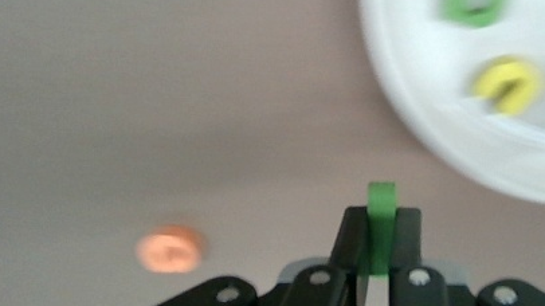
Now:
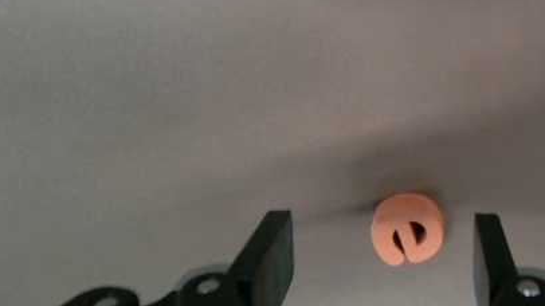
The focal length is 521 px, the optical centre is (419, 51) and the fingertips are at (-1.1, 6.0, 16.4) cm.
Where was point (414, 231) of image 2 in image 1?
[169, 254]
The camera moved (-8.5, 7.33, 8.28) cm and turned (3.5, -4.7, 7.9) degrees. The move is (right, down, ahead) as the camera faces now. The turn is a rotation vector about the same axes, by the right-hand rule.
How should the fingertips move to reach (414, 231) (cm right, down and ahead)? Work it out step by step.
In image 1: (169, 254)
Lens distortion: small
Without the rotation = (169, 254) rotated by (-3.5, 4.7, -7.9) degrees = (245, 314)
Disparity in x = 245 - 414 = -169 px
Pixels from centre = 245 - 419 = -174 px
Depth = (focal length * move right - pixels from centre * move ahead) / disparity = (521 * (-8.5) - (-174) * 8.28) / (-169) = (-4428.5 - (-1440.72)) / (-169) = -2987.78 / (-169) = 17.7 cm
Right of the camera = (x - centre x) * depth / focal length = (414 - 419) * 17.7 / 521 = -0.2 cm
Down from the camera = (y - centre y) * depth / focal length = (231 - 51) * 17.7 / 521 = 6.1 cm
Offset = (right, down, depth) - fingertips = (-0.2, 6.1, 17.7) - (-1.1, 6.0, 16.4) = (0.9, 0.1, 1.3) cm
Between the fingers? maybe
